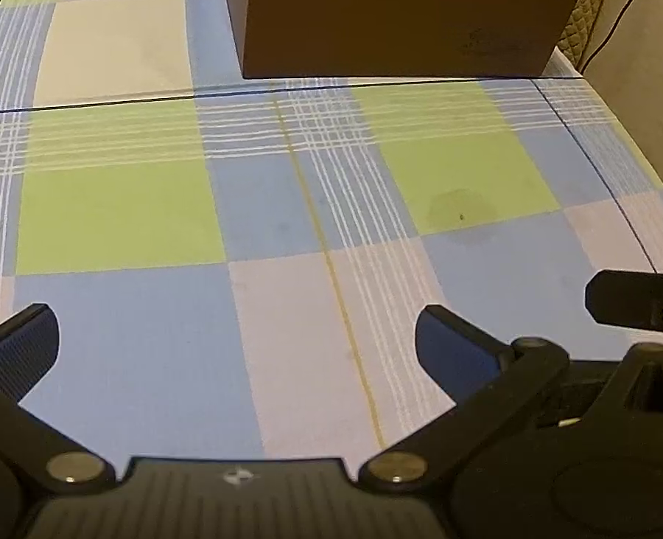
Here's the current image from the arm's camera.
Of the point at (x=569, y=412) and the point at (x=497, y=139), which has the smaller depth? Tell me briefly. I'd say the point at (x=569, y=412).
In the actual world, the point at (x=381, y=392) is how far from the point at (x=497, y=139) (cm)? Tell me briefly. It comes to 27.9 cm.
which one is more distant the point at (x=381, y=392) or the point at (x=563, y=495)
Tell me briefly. The point at (x=381, y=392).
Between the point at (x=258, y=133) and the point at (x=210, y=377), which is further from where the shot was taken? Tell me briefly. That's the point at (x=258, y=133).
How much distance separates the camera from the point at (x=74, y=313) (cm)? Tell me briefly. Estimated at 31.9 cm.
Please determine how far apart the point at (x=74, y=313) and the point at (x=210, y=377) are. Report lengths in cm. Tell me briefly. Straight line: 9.6 cm.
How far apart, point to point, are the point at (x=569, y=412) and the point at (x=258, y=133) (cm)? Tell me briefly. It comes to 38.3 cm.
